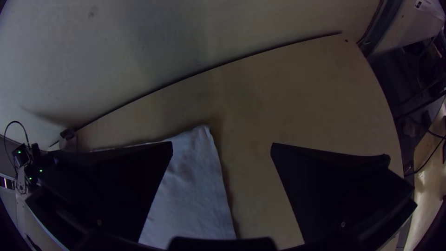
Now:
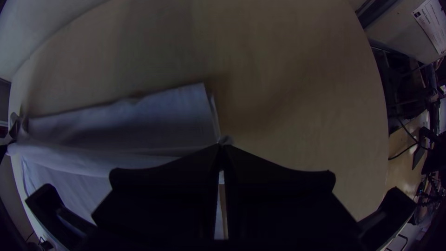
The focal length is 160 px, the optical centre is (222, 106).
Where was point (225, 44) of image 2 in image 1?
[241, 155]
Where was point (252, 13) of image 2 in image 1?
[260, 113]
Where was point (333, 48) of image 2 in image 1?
[341, 120]
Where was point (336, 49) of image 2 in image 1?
[345, 119]
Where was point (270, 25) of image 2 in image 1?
[278, 123]
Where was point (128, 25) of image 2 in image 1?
[154, 138]
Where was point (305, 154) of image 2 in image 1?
hidden
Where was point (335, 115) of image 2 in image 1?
hidden
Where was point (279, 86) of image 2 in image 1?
hidden
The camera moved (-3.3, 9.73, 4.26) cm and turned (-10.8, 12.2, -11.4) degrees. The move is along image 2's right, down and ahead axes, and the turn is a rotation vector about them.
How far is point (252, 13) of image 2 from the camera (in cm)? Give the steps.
Match in image 1: (260, 113)
Lens distortion: too large to triangulate
Depth ≈ 18.4 cm
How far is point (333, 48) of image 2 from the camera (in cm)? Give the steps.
Match in image 1: (341, 120)
Lens distortion: too large to triangulate
Depth ≈ 18.0 cm
